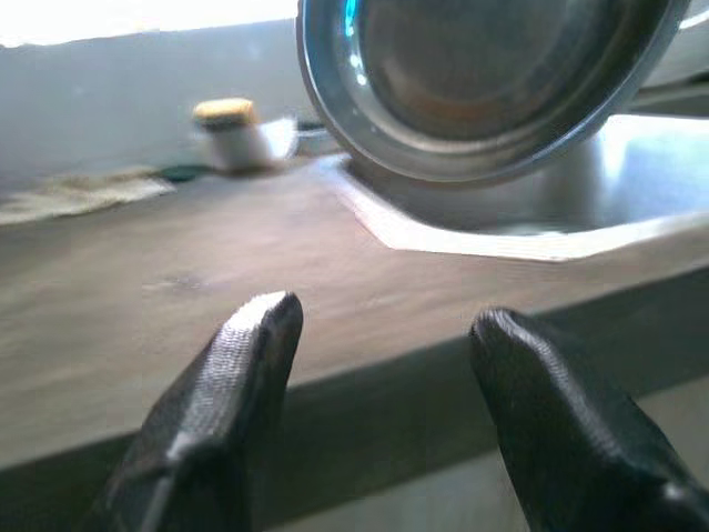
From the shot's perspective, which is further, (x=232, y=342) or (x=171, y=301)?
(x=171, y=301)

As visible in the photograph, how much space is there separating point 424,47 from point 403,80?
0.02m

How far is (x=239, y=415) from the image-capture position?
61mm

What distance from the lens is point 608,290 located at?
0.749ft

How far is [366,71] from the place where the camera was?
1.000 ft

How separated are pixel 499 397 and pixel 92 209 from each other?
606 mm

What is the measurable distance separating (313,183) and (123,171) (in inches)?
12.19

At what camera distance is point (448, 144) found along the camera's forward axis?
0.29 meters

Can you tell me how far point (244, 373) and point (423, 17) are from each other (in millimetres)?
282

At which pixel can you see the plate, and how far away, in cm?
(487,76), 27.4 cm

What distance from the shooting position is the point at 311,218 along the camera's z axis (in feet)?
1.41

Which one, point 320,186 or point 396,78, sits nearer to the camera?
point 396,78

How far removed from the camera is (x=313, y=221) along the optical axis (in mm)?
422

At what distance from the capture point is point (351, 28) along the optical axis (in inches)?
11.76

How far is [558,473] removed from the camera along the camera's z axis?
6.6cm

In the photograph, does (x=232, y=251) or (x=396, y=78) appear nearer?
(x=396, y=78)

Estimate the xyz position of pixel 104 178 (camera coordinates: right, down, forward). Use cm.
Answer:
(-36.9, -13.0, 66.3)

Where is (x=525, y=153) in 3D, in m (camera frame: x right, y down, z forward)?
(0.096, -0.063, 0.251)
